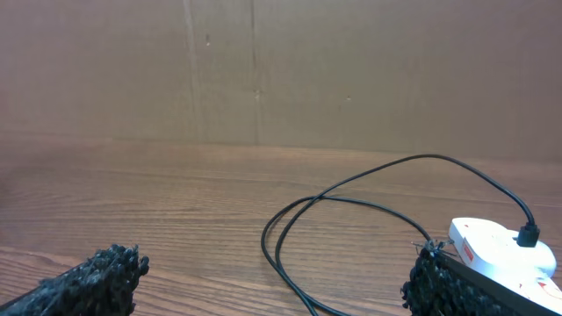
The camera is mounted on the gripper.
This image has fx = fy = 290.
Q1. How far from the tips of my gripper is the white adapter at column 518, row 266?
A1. Around 11.0 inches.

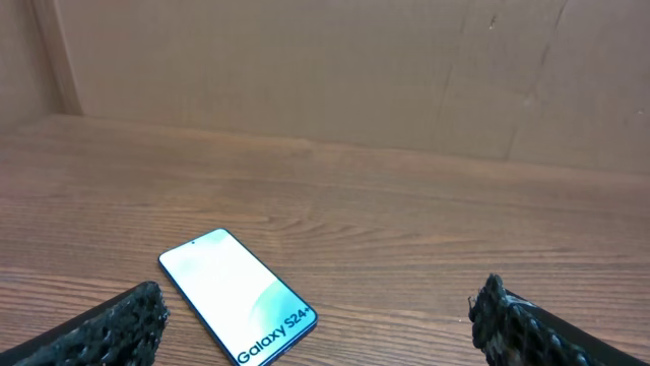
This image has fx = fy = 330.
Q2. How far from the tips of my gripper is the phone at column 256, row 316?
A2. Around 7.8 inches.

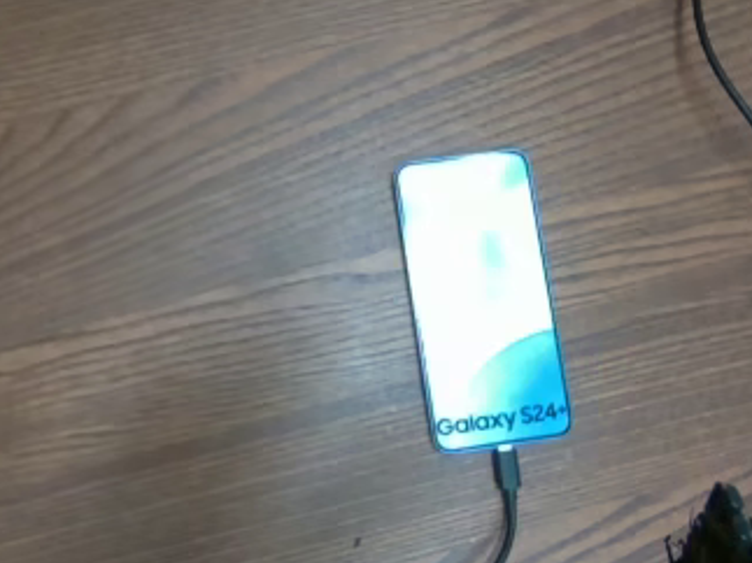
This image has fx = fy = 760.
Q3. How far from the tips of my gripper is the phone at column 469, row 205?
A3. Around 13.2 inches.

